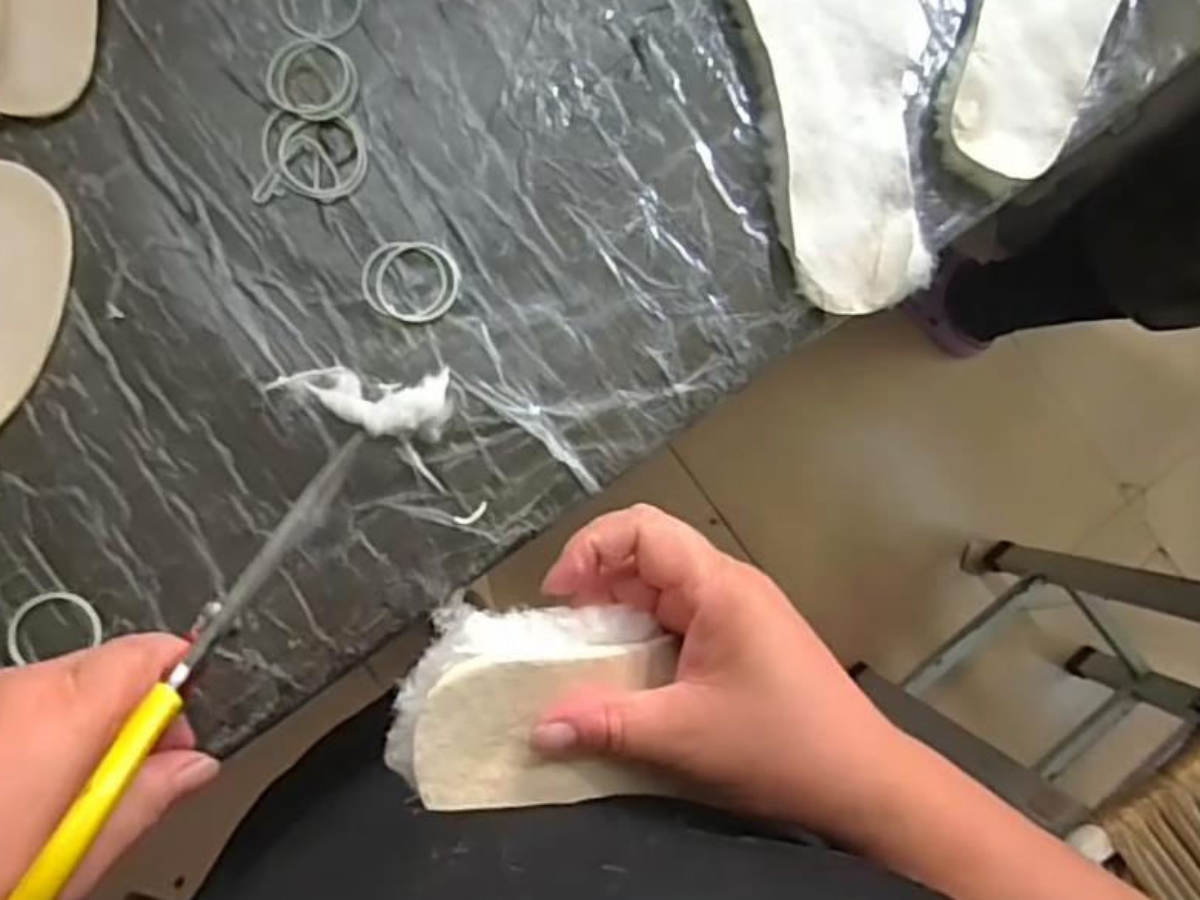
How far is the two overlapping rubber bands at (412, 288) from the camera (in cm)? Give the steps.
Opposite edges: (361, 283), (462, 283)
True span ≈ 5.2 cm
Span in pixels = 462 − 361 = 101 px
Focal length ≈ 900 px
Distance = focal length × true span / span in pixels = 900 × 5.2 / 101 = 46.3 cm
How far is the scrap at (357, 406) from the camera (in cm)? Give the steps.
Opposite edges: (267, 388), (450, 394)
True span ≈ 9.1 cm
Span in pixels = √((450 − 267)² + (394 − 388)²) = 183 px
Distance = focal length × true span / span in pixels = 900 × 9.1 / 183 = 44.8 cm
